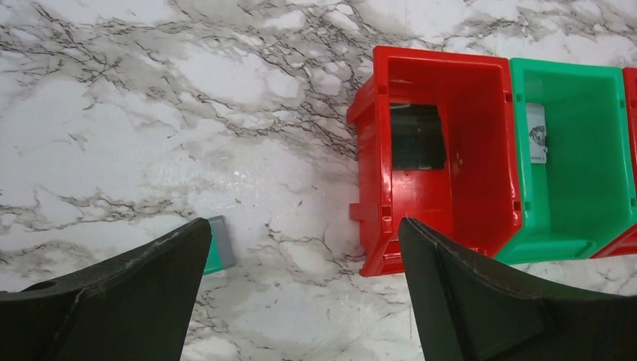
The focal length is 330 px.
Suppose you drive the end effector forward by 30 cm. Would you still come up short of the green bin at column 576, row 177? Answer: no
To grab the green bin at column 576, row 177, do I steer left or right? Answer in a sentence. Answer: Aligning the TCP with the green bin at column 576, row 177 requires a shift to the right.
